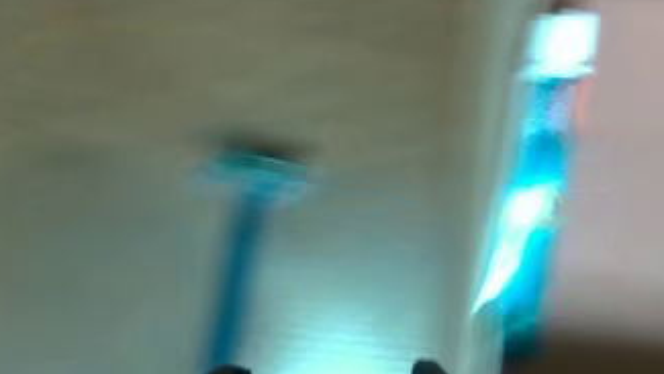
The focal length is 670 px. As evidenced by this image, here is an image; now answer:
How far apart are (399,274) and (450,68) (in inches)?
3.58

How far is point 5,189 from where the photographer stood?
0.293 meters

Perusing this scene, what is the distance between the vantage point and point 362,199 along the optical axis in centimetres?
28.6

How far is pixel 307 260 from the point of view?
0.959 ft

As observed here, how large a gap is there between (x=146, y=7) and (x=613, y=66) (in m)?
0.193

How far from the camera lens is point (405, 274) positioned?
0.291 metres

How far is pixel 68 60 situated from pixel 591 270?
240 mm

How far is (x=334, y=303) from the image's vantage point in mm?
296

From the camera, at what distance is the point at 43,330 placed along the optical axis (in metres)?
0.305

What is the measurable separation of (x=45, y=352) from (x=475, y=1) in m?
0.248

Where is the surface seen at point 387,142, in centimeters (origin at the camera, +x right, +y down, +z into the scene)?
(2.3, -1.9, 28.1)

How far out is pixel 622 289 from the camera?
11.22 inches

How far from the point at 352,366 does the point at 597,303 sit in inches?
4.30

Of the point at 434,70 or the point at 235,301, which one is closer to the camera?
the point at 434,70

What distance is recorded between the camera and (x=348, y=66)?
0.903 ft

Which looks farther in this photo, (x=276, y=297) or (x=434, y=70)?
(x=276, y=297)

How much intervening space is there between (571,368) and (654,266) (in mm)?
56

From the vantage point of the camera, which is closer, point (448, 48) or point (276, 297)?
point (448, 48)

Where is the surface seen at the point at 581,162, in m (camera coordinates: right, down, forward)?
(0.102, -0.010, 0.275)

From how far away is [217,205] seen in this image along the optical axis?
11.40 inches

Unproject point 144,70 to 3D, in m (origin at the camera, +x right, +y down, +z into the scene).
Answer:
(-0.080, -0.050, 0.280)
